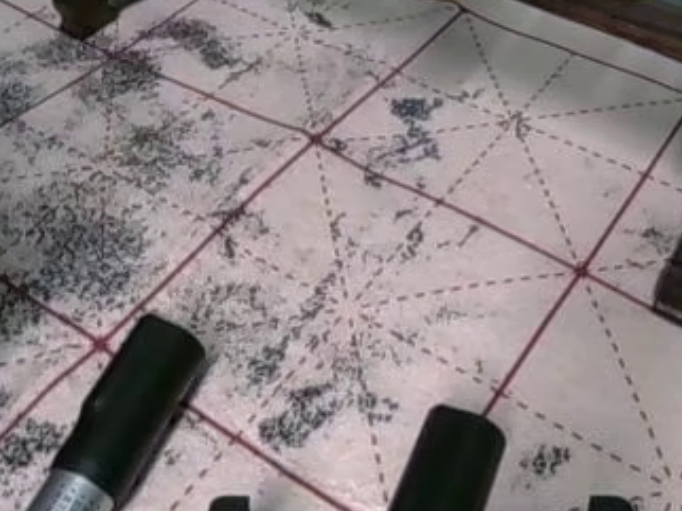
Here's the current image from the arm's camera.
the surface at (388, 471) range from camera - 0.21 m.
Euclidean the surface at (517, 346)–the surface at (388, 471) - 0.05 m.
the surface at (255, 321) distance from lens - 0.24 m.
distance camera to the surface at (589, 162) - 0.28 m.
